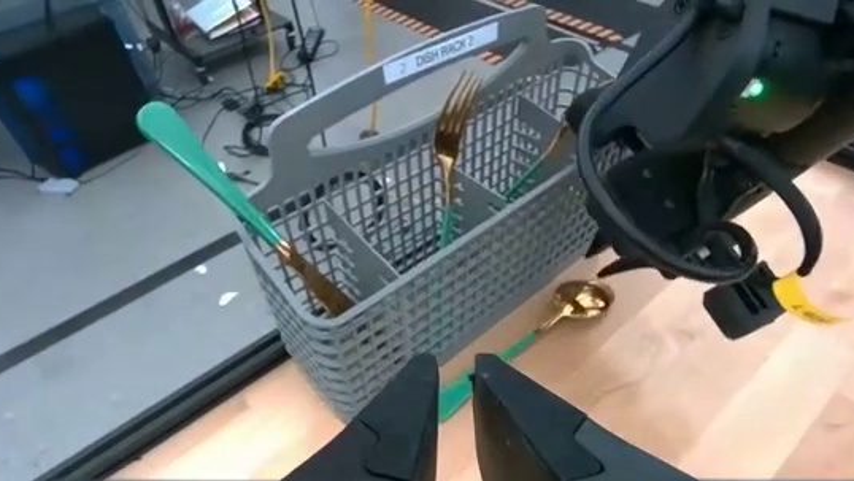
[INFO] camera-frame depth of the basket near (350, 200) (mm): 358
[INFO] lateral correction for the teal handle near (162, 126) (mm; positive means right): -141
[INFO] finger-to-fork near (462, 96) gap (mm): 299
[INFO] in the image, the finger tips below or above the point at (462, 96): below
